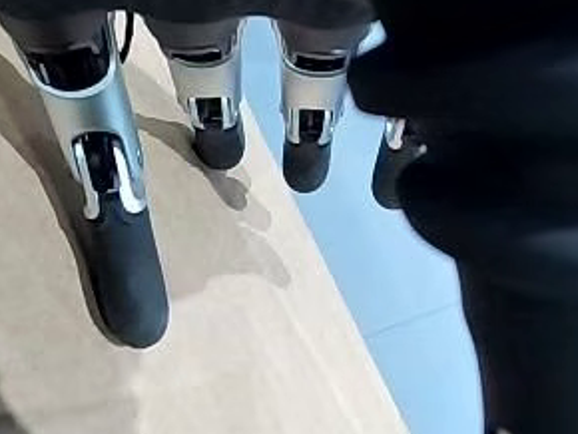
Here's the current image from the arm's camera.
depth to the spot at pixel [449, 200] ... 6.1 cm
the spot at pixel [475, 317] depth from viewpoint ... 6.6 cm
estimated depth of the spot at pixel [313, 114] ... 17.7 cm
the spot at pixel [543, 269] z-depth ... 5.6 cm
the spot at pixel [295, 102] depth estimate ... 17.4 cm
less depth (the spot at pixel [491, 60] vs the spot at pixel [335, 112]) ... The spot at pixel [491, 60]
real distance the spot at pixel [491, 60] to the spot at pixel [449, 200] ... 1.3 cm
